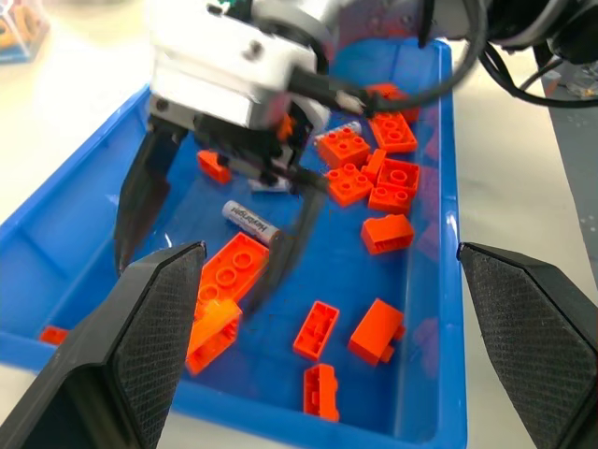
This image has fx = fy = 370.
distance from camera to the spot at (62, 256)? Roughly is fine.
21 cm.
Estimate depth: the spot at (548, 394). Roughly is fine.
7 cm.
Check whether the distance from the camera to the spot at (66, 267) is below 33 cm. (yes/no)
Yes.
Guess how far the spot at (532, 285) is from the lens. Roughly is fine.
7 cm.
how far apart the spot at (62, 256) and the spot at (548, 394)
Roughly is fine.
24 cm.
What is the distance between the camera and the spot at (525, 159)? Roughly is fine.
33 cm.
